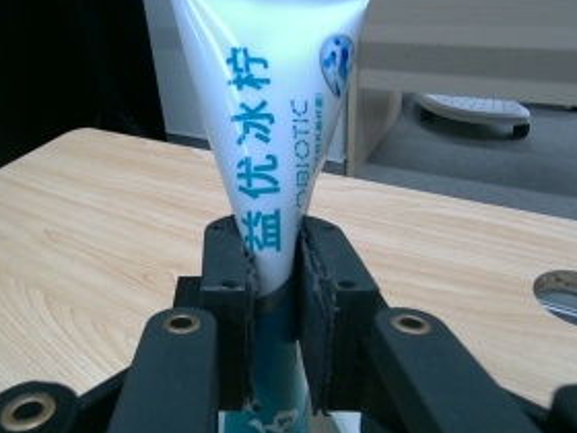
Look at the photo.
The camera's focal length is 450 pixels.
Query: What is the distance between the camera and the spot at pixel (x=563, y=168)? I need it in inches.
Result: 59.8 inches
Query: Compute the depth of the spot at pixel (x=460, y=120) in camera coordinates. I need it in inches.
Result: 67.1 inches
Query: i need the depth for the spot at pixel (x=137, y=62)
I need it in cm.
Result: 141.7 centimeters
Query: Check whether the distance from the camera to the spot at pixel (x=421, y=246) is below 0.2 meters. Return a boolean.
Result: false
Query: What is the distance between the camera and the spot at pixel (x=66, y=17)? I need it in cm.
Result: 123.4 centimeters
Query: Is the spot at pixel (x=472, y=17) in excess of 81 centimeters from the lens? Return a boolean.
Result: true
